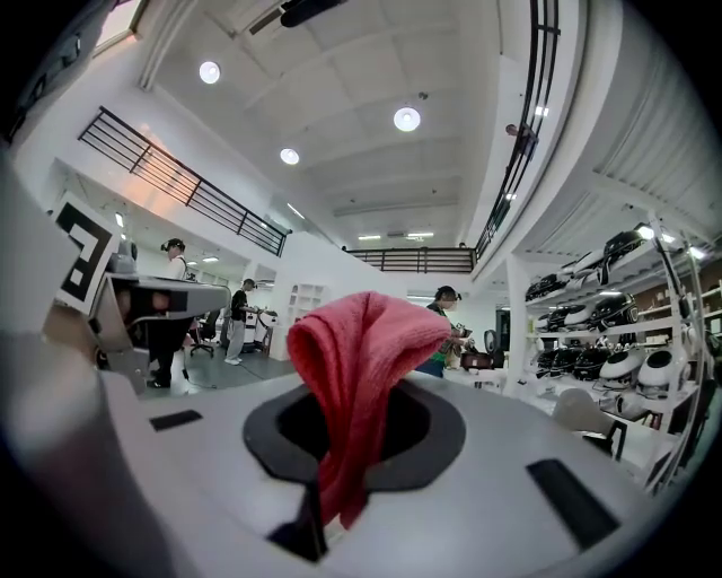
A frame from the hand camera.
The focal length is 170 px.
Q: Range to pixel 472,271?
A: 4.51 metres
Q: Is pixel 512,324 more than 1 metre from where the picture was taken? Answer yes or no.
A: yes
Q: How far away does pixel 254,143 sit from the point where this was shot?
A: 3.74 metres
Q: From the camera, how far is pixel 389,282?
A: 3.80 metres
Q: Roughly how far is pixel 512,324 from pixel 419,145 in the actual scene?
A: 5.09 metres
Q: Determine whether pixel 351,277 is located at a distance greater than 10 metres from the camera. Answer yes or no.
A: no
